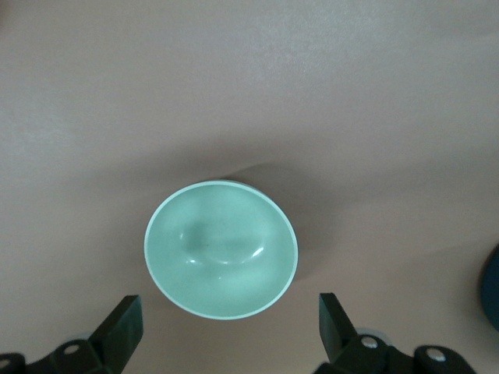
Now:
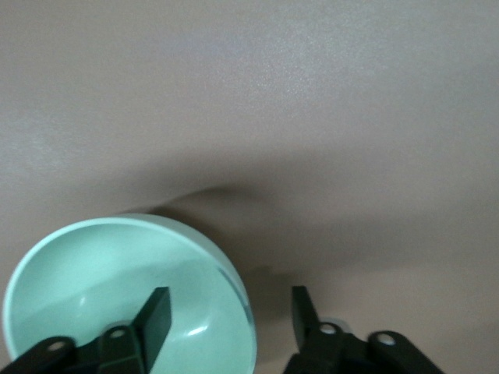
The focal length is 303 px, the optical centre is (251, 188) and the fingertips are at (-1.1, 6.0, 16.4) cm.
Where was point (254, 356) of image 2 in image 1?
[294, 273]
